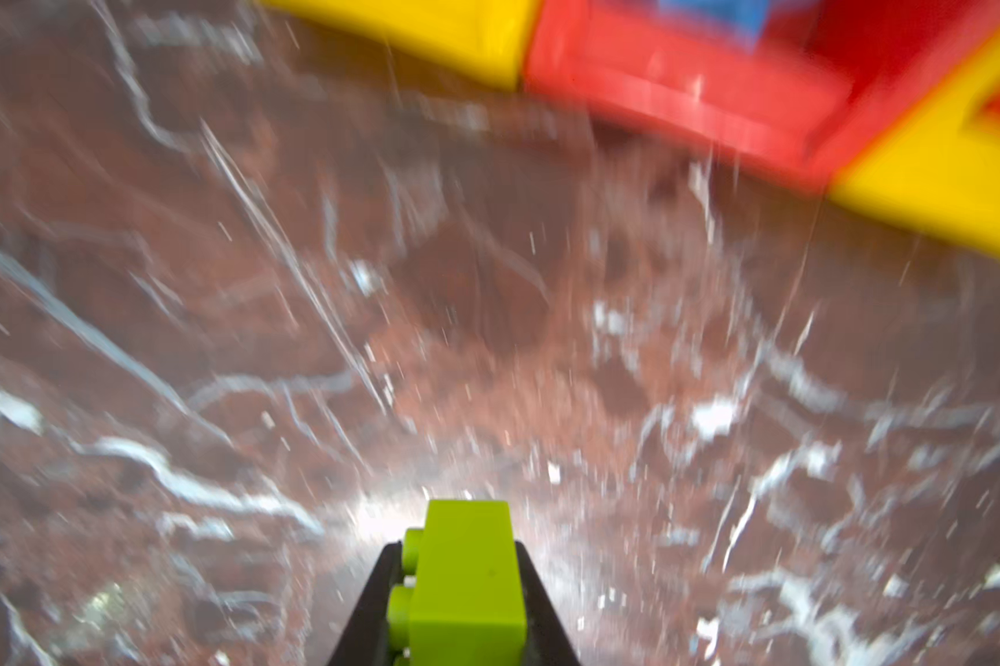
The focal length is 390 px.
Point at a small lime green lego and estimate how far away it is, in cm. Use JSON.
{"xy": [458, 617], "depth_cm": 6.8}
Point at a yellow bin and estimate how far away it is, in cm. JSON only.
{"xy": [470, 34], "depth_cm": 13.6}
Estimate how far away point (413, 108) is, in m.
0.171
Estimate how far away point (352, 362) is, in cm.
18.2
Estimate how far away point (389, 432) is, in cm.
18.5
